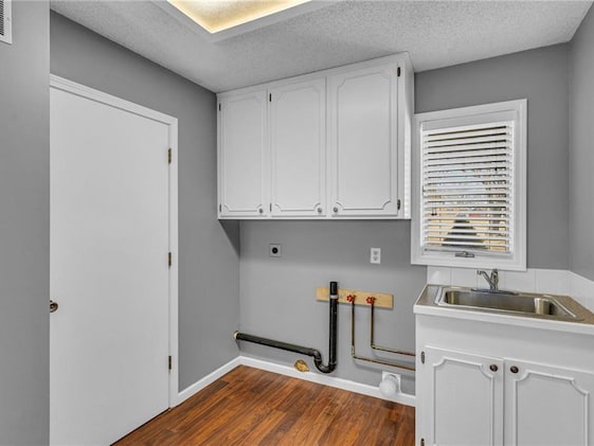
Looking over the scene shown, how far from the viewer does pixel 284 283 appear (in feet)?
9.58

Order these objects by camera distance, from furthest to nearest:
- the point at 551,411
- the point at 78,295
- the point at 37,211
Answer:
the point at 78,295 → the point at 551,411 → the point at 37,211

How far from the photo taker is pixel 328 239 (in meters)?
2.73

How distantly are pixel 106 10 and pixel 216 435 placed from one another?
2456 millimetres

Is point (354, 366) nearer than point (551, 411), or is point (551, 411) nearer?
point (551, 411)

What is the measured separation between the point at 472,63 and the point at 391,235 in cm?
127

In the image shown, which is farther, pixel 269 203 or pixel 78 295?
pixel 269 203

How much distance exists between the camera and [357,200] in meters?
2.26

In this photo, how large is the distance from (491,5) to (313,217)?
151cm

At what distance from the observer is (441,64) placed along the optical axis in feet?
7.49

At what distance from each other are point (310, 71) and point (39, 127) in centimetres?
174

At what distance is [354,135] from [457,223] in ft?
2.99

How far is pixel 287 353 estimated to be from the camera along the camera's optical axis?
2920 millimetres

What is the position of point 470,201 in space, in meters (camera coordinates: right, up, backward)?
(1.15, 0.14, -2.26)

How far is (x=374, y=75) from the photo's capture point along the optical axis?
220cm

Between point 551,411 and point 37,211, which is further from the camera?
point 551,411

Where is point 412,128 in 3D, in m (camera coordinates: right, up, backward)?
(0.80, 0.66, -2.38)

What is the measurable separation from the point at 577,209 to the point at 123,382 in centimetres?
284

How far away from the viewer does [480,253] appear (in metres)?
2.24

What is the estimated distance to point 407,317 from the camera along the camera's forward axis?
2.46 m

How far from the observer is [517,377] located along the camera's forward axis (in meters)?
1.63

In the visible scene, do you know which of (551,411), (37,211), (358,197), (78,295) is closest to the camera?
(37,211)

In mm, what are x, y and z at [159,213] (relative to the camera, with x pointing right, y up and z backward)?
(-940, 65, -2326)
